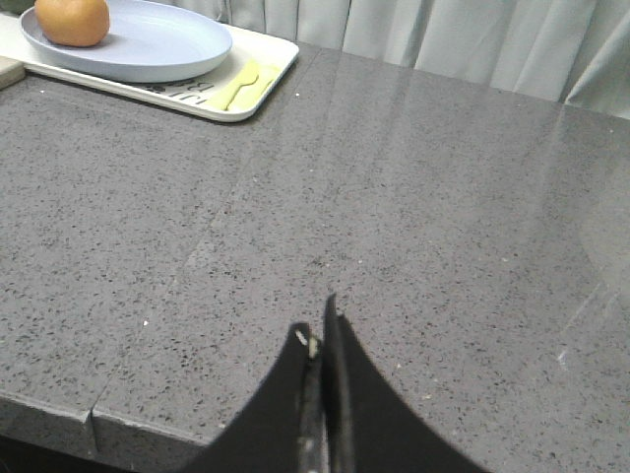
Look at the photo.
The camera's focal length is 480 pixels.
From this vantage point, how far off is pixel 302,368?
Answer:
9.0 centimeters
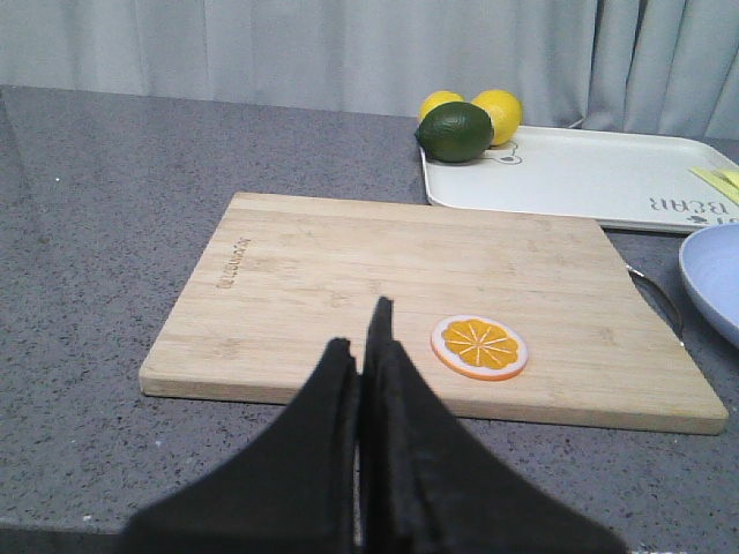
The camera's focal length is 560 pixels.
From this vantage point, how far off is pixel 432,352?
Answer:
34.1 centimeters
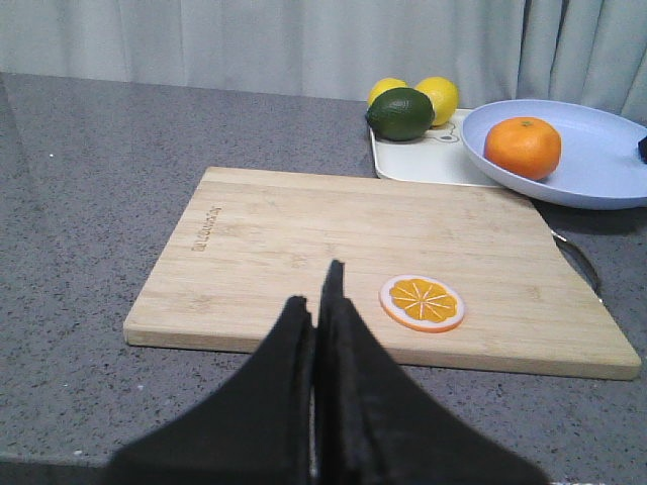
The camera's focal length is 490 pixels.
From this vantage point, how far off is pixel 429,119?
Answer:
62.9 centimeters
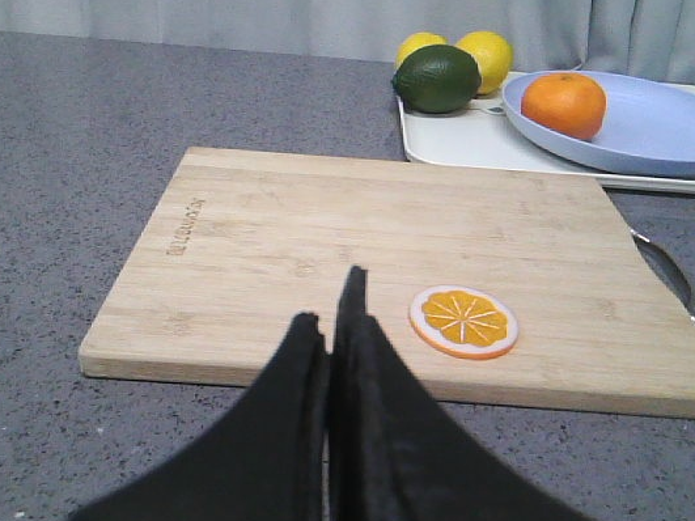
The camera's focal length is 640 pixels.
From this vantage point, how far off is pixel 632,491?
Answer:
29.3 centimeters
